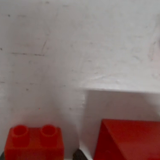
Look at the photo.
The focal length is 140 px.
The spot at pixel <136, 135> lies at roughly 86mm from the camera.
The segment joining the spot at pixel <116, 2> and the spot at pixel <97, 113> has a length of 56mm.
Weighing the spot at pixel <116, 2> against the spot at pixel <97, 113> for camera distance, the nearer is the spot at pixel <116, 2>.
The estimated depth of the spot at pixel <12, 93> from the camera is 74mm.
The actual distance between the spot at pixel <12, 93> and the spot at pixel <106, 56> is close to 53mm.
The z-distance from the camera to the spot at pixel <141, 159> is 72mm.
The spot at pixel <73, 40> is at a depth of 71mm.
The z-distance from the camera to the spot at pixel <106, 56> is 78mm.
